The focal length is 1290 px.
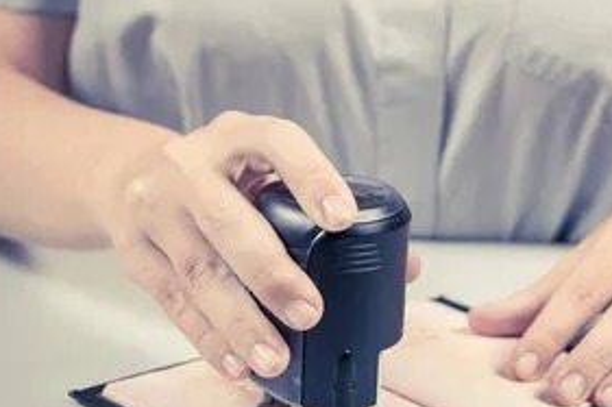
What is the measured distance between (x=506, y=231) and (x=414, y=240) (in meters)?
0.09

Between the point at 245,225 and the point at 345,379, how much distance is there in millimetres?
80

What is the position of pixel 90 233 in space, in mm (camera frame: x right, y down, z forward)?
(-134, 19, 818)

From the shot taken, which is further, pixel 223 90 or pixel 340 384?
pixel 223 90

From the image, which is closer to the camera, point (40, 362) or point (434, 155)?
point (40, 362)

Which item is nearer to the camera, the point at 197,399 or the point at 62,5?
the point at 197,399

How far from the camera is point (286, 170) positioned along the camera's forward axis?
1.83 feet

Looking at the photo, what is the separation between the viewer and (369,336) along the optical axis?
21.8 inches

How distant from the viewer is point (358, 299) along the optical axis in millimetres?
542

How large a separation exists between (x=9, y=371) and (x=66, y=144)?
18cm

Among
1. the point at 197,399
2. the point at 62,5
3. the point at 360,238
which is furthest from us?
the point at 62,5

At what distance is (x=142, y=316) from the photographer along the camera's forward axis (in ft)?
2.59

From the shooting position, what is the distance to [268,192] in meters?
0.58

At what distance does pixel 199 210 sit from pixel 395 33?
365 millimetres

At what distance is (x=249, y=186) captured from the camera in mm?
625

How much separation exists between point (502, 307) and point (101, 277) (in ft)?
0.91

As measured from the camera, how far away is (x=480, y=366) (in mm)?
682

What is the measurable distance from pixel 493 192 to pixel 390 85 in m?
0.13

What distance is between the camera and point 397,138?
37.8 inches

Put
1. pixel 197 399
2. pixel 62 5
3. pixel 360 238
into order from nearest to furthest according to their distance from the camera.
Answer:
pixel 360 238
pixel 197 399
pixel 62 5

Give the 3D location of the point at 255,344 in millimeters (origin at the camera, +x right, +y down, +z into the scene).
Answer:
(-22, 62, 569)

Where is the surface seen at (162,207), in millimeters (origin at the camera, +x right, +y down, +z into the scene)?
(-69, 2, 632)

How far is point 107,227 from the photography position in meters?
0.74
